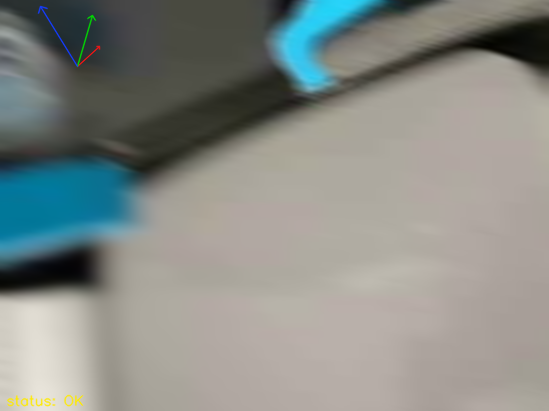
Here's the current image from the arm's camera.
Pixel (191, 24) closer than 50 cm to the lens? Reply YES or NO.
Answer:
YES
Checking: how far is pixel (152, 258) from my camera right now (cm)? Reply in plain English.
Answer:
It's about 47.4 cm away.
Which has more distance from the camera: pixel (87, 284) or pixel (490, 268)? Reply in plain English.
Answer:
Pixel (87, 284) sits farther back.
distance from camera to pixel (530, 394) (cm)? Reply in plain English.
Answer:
Its depth is about 31.8 cm.
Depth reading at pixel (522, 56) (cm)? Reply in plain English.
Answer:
Approximately 36.3 cm.
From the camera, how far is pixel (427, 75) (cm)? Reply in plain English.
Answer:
The camera is 36.3 cm from pixel (427, 75).
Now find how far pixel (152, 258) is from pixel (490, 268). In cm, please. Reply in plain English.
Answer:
Just about 20.1 cm.
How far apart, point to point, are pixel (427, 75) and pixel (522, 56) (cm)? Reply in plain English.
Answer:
~4.2 cm
